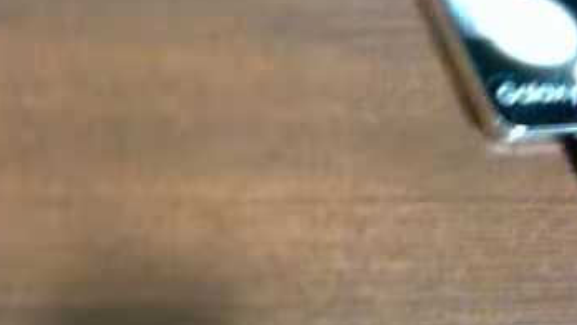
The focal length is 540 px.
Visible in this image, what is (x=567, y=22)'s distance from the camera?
22.4cm

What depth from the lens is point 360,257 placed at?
0.501 feet

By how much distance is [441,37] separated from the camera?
0.21 metres

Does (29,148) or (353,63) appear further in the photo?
(353,63)

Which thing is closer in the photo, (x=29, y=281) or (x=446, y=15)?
(x=29, y=281)

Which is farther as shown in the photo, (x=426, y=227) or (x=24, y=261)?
(x=426, y=227)

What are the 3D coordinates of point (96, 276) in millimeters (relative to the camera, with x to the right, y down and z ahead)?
(-47, 28, 127)

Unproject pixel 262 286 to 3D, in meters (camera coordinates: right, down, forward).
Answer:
(-0.007, 0.032, 0.139)

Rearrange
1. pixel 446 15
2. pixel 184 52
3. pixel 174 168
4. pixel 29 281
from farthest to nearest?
1. pixel 446 15
2. pixel 184 52
3. pixel 174 168
4. pixel 29 281

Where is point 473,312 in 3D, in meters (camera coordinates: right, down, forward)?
(0.050, 0.042, 0.155)

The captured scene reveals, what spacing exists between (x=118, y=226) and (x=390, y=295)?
0.247ft

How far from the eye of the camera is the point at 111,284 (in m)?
0.13

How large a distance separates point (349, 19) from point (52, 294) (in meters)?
0.14

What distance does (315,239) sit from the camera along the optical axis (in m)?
0.15

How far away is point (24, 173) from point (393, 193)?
0.11 meters

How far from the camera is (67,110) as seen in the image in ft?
0.48

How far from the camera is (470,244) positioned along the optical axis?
0.544ft

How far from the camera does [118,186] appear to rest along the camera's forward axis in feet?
0.46

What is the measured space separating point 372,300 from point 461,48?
101 mm

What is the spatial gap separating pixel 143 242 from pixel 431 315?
0.262 ft

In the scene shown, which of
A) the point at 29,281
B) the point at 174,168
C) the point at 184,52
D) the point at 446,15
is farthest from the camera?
the point at 446,15

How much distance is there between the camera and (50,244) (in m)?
0.13

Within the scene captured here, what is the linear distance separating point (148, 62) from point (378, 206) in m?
0.08
